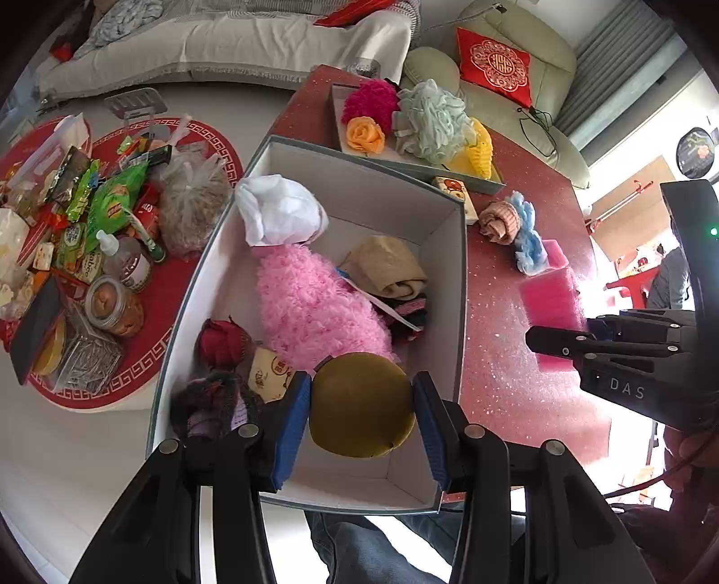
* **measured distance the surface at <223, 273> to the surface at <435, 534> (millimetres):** 568
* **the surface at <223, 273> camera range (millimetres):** 218
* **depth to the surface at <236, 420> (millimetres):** 164
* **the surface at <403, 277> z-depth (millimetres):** 241
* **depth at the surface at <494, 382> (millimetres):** 322
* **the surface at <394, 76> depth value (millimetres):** 782
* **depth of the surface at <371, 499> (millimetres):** 178
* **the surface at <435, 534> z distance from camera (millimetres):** 390
